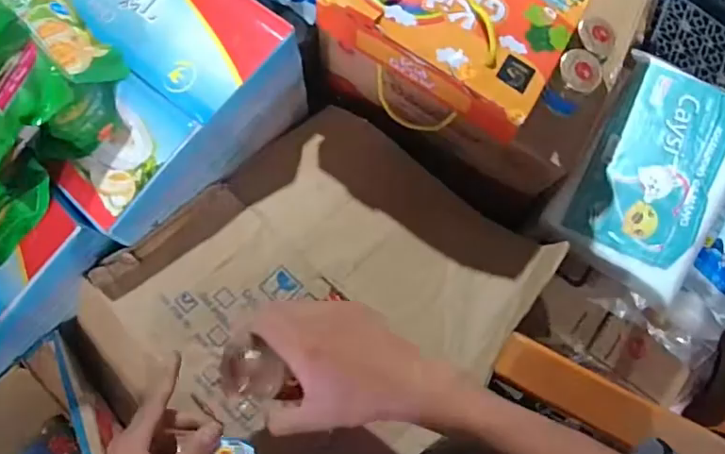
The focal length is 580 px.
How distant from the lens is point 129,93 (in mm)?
554

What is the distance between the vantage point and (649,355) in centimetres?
75.4

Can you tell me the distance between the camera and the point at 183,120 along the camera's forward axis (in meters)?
0.543

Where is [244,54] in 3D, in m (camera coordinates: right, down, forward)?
(-0.119, -0.173, 0.559)

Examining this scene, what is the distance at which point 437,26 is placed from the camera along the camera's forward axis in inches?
22.13

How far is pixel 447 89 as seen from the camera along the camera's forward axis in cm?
57.5

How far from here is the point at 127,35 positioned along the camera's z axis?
57.2cm

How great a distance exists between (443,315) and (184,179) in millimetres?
314

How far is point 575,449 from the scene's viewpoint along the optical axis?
1.380 feet

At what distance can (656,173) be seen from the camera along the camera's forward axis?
2.180ft

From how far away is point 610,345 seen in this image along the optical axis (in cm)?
75.2

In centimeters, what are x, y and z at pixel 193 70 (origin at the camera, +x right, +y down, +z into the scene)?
(-17.2, -15.7, 55.6)

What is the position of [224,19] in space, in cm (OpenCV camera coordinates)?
(-14.4, -21.4, 56.3)

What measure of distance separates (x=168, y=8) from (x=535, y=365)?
53.6 centimetres
